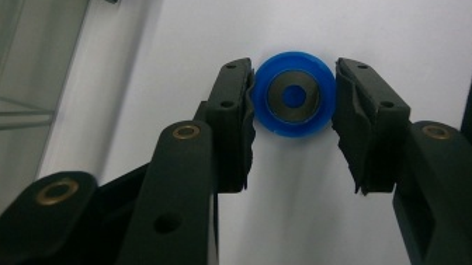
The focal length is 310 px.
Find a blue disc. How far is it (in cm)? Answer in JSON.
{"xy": [292, 96], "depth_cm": 9.8}
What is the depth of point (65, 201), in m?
0.051
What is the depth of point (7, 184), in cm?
9.5
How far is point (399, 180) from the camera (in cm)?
7.6
